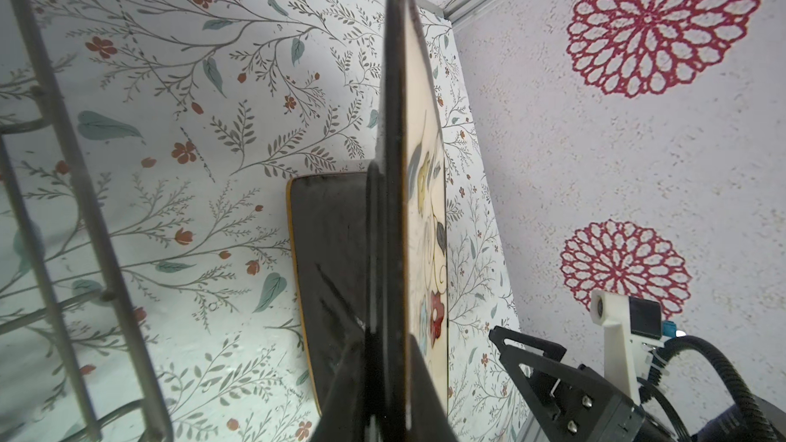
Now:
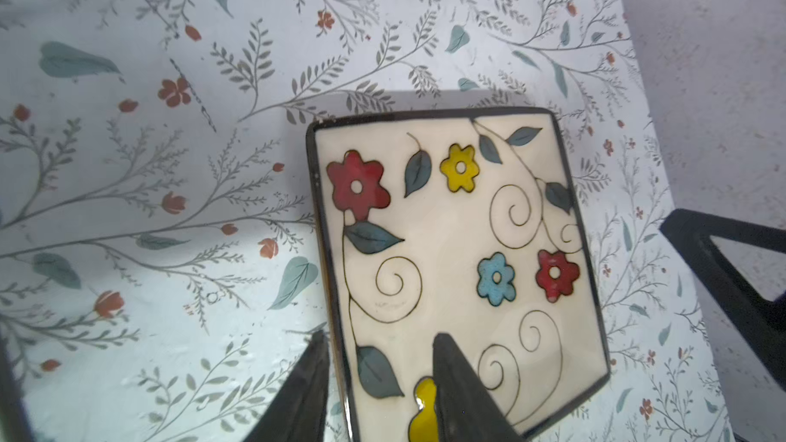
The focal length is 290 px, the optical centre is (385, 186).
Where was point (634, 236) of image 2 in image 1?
[476, 249]
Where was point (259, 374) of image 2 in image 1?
[247, 361]
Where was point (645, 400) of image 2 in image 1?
[484, 353]
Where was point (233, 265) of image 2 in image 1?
[227, 281]
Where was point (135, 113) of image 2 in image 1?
[153, 168]
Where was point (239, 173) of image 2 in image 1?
[231, 213]
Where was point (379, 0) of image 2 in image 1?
[325, 90]
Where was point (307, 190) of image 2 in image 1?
[281, 224]
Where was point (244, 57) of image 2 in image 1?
[234, 128]
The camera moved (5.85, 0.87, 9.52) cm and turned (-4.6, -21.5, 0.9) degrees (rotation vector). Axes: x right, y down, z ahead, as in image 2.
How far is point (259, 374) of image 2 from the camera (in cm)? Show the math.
In image 1: (247, 361)
Lens distortion: small, but non-square pixels can throw off triangulation
Depth ≈ 16.7 cm
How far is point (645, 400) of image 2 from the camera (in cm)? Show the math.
In image 1: (484, 353)
Lens distortion: small, but non-square pixels can throw off triangulation
Depth ≈ 29.0 cm
